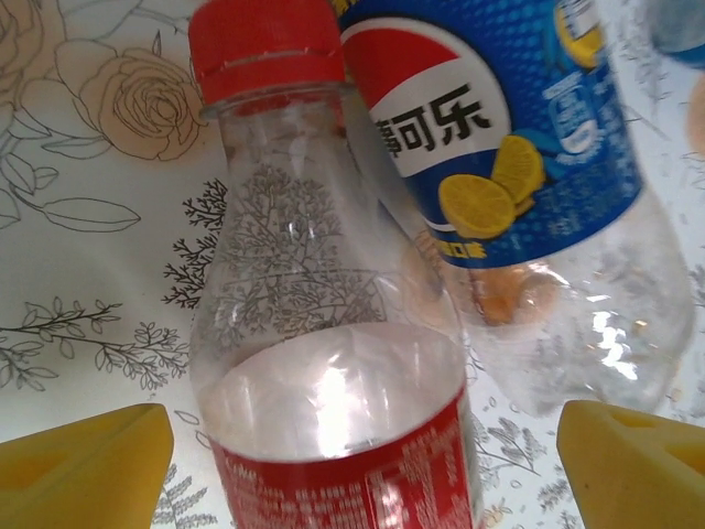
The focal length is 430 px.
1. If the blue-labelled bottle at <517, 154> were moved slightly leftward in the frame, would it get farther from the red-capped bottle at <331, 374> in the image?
no
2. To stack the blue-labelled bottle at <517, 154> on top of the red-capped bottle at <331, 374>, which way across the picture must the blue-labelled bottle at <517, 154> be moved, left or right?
left
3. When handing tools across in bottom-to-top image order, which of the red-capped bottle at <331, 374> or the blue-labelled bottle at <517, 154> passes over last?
the blue-labelled bottle
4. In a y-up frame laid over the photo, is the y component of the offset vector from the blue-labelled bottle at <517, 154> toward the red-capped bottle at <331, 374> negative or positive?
negative
